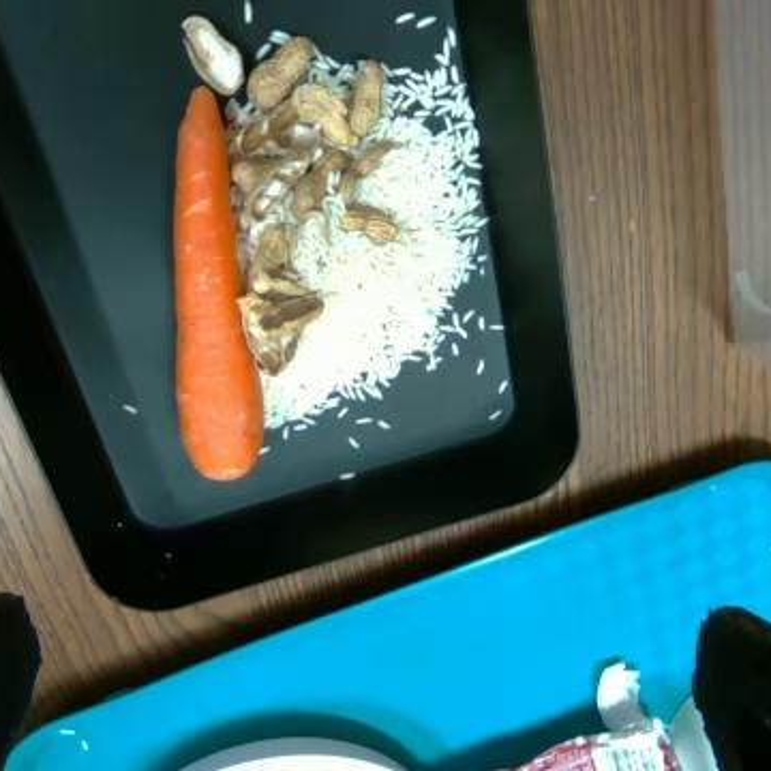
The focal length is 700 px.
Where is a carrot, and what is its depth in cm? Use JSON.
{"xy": [217, 371], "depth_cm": 24.0}
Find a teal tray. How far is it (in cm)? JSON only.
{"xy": [440, 675], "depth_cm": 34.5}
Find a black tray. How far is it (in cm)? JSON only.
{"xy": [46, 180], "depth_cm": 23.5}
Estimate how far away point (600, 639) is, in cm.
35.8
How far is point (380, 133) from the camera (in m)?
0.245
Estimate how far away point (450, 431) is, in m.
0.298
